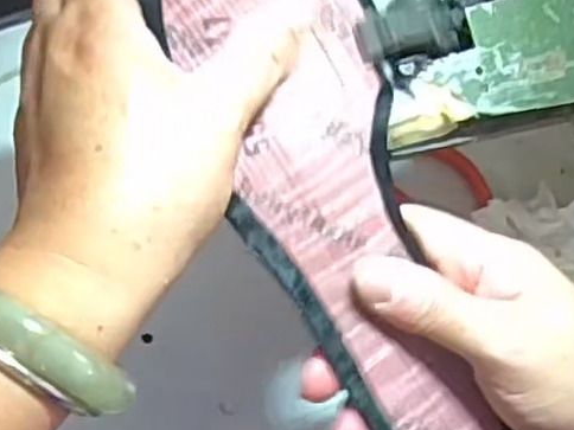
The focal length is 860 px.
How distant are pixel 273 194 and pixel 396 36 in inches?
2.80

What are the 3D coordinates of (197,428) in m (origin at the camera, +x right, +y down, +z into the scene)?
(-0.050, 0.120, 0.480)

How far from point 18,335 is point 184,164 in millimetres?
71

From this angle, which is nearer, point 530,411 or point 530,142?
point 530,411

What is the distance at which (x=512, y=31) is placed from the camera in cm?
33.3

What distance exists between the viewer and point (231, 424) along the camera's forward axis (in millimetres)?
481

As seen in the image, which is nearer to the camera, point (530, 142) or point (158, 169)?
point (158, 169)

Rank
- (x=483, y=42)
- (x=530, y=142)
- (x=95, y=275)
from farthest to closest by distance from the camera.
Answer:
(x=530, y=142)
(x=483, y=42)
(x=95, y=275)

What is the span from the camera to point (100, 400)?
0.252 meters

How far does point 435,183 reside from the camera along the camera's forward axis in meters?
0.513

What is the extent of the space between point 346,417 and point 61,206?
13.0 cm

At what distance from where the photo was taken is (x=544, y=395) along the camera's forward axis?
0.926ft

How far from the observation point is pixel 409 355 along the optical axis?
0.313 meters

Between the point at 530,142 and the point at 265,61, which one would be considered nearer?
the point at 265,61

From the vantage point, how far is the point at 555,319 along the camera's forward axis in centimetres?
29.1

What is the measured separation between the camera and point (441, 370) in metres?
0.314

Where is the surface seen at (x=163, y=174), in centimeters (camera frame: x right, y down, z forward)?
(-3.7, -1.2, 26.2)

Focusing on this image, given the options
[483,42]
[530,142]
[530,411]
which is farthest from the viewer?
[530,142]

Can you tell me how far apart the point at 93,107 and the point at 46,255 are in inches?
1.86

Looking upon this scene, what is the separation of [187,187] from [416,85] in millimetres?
104

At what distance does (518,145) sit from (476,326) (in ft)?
0.878

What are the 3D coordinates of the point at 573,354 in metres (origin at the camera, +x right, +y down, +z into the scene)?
(0.096, 0.047, 0.284)

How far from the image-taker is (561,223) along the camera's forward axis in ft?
1.694
